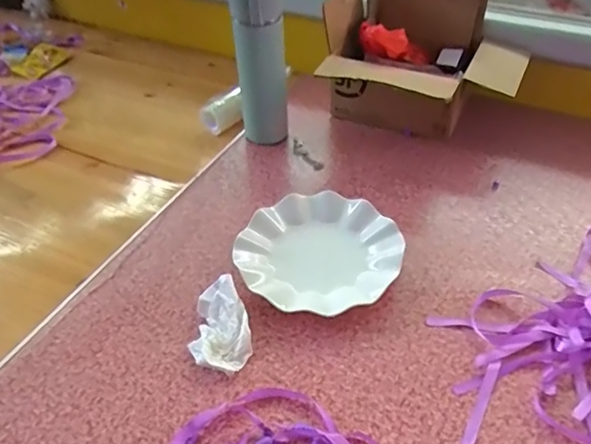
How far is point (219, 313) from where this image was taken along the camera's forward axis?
20.66 inches

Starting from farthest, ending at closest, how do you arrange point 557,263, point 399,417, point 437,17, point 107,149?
point 107,149 → point 437,17 → point 557,263 → point 399,417

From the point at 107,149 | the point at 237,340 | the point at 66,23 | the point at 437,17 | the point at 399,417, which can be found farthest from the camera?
the point at 66,23

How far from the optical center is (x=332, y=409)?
1.509ft

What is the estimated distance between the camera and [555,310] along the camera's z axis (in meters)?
0.516

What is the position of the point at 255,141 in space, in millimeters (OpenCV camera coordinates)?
(-57, -116, 732)

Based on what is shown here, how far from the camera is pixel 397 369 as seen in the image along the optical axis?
0.485 m

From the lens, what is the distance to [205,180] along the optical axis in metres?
0.700

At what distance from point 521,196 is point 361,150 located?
22.9 centimetres

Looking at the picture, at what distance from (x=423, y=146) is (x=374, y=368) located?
0.377 metres

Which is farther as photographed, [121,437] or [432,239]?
[432,239]

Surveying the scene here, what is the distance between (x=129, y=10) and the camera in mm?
1145

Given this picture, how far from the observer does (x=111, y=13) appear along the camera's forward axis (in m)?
1.129

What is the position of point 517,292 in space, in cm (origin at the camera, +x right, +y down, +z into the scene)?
(24.1, 7.6, 54.3)

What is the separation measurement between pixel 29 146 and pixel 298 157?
432 mm

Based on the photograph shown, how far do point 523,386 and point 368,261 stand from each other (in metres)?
0.199

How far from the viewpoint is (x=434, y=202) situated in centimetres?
65.4

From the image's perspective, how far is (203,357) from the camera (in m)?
0.495

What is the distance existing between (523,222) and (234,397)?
1.325ft

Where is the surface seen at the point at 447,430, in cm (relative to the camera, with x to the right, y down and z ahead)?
(13.3, 18.2, 43.9)

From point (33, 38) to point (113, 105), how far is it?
1.029 ft

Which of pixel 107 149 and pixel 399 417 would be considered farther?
pixel 107 149

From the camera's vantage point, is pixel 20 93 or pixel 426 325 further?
pixel 20 93
